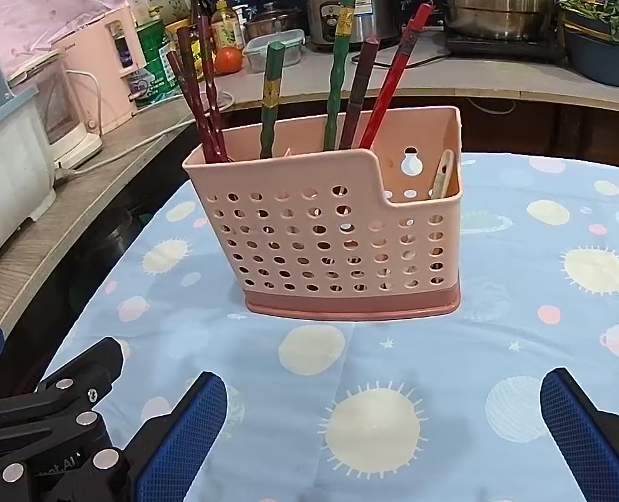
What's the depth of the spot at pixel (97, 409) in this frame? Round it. 29 cm
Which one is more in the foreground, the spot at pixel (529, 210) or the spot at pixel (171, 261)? The spot at pixel (529, 210)
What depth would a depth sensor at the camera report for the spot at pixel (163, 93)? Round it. 85 cm
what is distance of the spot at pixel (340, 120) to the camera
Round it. 26 cm
